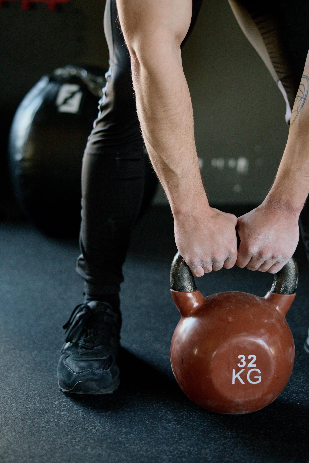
Looking at the red kettlebell located at (231, 342) and the pant cuff located at (100, 289), the one further back is the pant cuff.
The distance from the camera to the metal kettlebell handle located at (189, 284) is 1097 millimetres.
Between point (284, 55) and point (146, 111), the object deeper in the scene is point (284, 55).
The black sneaker located at (90, 350) is at a depth of 1227 millimetres.
Comparing point (43, 373) and point (183, 198), the more distant object is point (43, 373).
The segment joining the red kettlebell located at (231, 342) and the pant cuff located at (100, 289) has a length of 382 millimetres.
